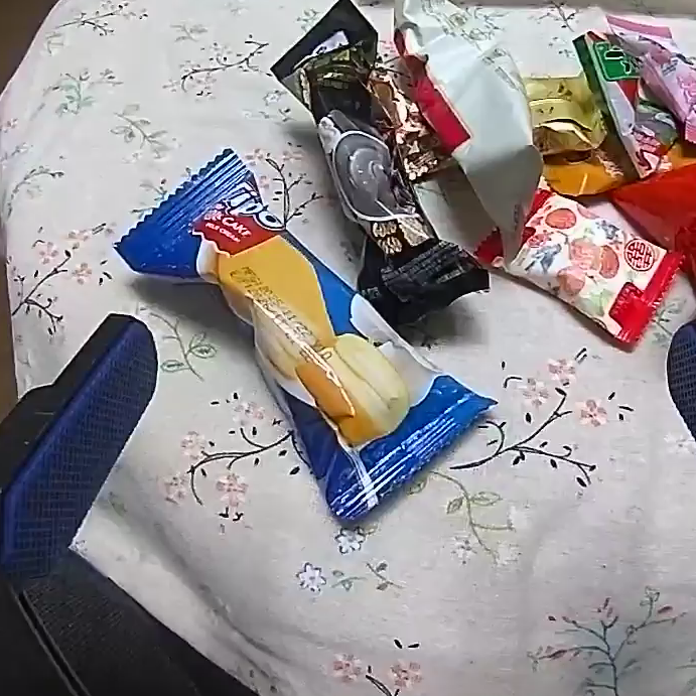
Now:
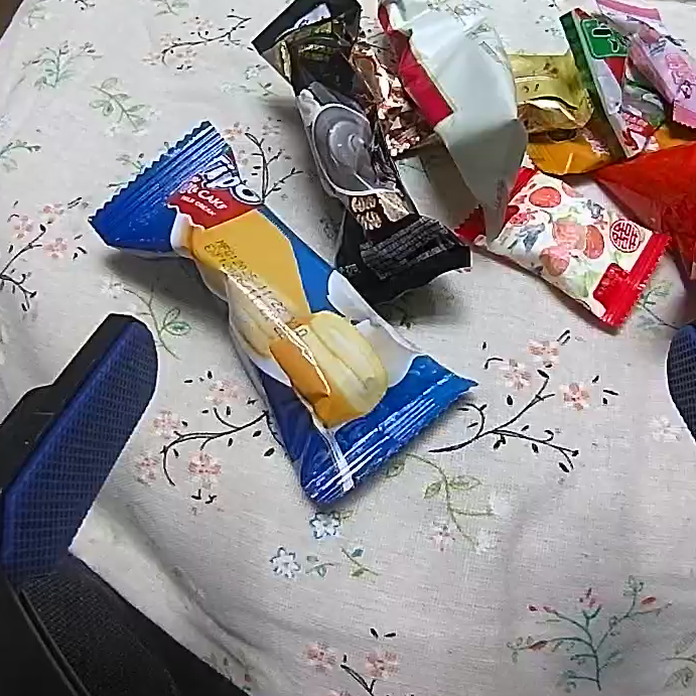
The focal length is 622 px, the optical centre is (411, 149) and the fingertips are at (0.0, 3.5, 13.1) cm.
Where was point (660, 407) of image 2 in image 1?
[674, 422]
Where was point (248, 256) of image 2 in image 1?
[272, 282]
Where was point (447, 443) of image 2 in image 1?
[468, 460]
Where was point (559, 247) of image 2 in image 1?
[575, 267]
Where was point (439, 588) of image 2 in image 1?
[461, 600]
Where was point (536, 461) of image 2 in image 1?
[554, 476]
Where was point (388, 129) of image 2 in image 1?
[406, 153]
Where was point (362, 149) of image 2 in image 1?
[382, 175]
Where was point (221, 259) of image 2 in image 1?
[246, 284]
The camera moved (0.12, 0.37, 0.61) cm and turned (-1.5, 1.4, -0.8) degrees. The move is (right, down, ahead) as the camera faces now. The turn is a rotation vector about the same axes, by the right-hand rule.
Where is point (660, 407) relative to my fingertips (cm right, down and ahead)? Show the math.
In image 1: (674, 422)
Lens distortion: too large to triangulate
Depth ≈ 20.0 cm
Right of the camera ≈ 9.1 cm
Down from the camera ≈ 9.4 cm
Offset = (right, down, depth) − fingertips = (9.1, 9.4, 20.0) − (0.0, 3.5, 13.1) = (9.1, 5.9, 6.9) cm
If I closed now, would that point be between the fingertips? no
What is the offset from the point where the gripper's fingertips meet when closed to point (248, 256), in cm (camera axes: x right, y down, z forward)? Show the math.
In image 1: (272, 282)
Lens distortion: small
With the camera's turn undone = (272, 282) rotated by (1.5, -1.4, 0.8) degrees = (255, 264)
Shift in y = 264 − 256 = 8 px, too small to triangulate
Depth ≈ 20.2 cm
Right of the camera ≈ -5.5 cm
Down from the camera ≈ 3.6 cm
Offset = (right, down, depth) − fingertips = (-5.5, 3.6, 20.2) − (0.0, 3.5, 13.1) = (-5.5, 0.1, 7.1) cm
If I closed now, would that point be between the fingertips? no
